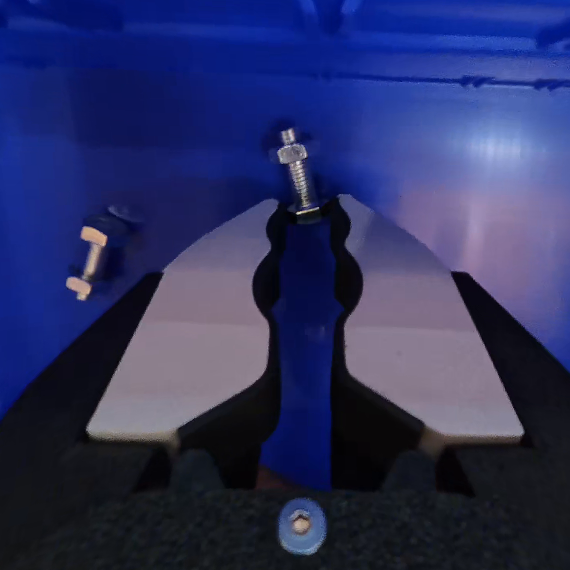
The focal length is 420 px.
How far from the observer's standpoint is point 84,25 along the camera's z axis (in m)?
0.08

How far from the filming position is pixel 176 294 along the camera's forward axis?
0.299 feet

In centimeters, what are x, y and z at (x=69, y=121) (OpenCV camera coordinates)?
(-7.2, -5.6, 13.9)

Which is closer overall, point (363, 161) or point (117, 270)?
point (363, 161)

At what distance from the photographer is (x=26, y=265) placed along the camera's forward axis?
0.17 m

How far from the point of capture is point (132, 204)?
15.0 centimetres

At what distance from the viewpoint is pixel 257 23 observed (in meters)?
0.07

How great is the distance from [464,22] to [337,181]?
0.241ft

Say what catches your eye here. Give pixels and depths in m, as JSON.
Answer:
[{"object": "silver bolt", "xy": [297, 174], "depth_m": 0.127}, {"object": "nut", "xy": [79, 285], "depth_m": 0.148}, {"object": "blue bin", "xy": [513, 177], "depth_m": 0.131}]

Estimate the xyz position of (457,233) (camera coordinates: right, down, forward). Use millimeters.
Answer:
(60, -19, 141)

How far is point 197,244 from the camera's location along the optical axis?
104 mm

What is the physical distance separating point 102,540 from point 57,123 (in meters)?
0.13

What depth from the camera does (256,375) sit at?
0.07 m

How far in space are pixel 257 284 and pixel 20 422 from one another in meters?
0.05

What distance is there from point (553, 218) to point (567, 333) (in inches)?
1.84

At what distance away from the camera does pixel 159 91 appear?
13.2 cm

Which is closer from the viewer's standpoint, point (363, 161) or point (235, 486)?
point (363, 161)
